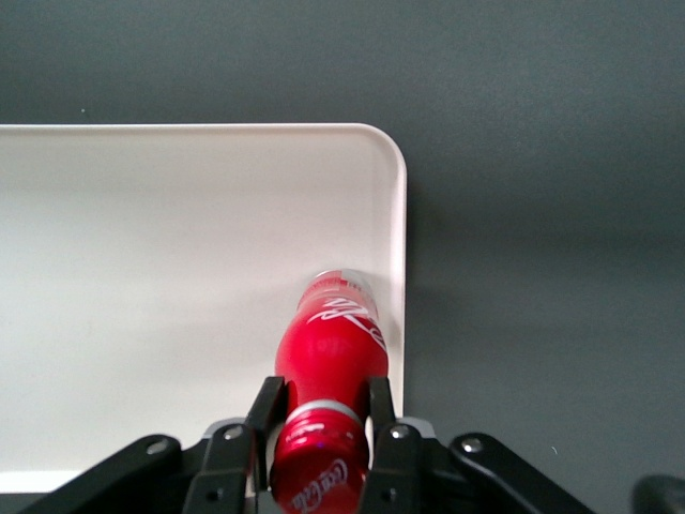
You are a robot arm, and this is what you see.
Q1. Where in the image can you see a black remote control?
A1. I don't see a black remote control.

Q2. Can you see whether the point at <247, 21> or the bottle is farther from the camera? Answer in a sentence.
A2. Of the point at <247, 21> and the bottle, the one with the larger depth is the point at <247, 21>.

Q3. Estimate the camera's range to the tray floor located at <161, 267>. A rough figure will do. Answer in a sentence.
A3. The depth of the tray floor located at <161, 267> is 29cm.

